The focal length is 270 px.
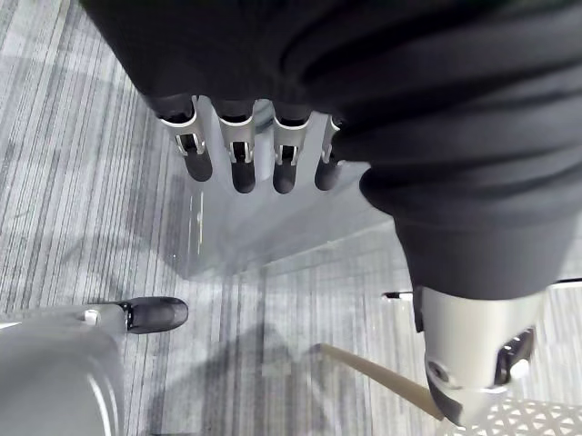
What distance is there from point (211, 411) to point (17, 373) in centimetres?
51.1

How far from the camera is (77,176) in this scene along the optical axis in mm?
514

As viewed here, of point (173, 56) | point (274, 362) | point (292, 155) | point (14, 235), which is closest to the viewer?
point (173, 56)

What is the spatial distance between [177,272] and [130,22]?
21.60 inches

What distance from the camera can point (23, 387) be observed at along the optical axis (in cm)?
11.2

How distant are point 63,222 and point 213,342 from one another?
354mm

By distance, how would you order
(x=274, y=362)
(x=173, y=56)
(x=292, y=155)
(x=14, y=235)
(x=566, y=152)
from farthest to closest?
(x=274, y=362), (x=14, y=235), (x=292, y=155), (x=173, y=56), (x=566, y=152)

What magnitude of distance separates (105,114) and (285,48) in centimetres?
65.3

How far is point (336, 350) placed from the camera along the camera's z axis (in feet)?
2.141

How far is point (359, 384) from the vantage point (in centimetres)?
67.0

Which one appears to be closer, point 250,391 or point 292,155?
point 292,155

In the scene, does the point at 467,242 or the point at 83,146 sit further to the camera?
the point at 83,146

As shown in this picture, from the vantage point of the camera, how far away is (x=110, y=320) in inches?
12.62

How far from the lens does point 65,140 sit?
0.516 metres

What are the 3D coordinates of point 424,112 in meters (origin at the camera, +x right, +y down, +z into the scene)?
(0.022, -0.020, 0.049)

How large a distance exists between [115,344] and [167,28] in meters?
0.206

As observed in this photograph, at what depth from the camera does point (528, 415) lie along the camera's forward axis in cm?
30.0

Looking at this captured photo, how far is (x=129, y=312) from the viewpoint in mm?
462

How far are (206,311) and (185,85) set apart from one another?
544 mm

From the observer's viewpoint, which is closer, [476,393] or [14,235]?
[476,393]

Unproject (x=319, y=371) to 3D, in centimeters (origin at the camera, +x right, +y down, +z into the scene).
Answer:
(4.9, 33.5, 63.4)

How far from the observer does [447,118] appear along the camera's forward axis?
4.7 centimetres

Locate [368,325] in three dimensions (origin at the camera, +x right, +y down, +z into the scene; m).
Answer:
(0.185, 0.260, 0.722)
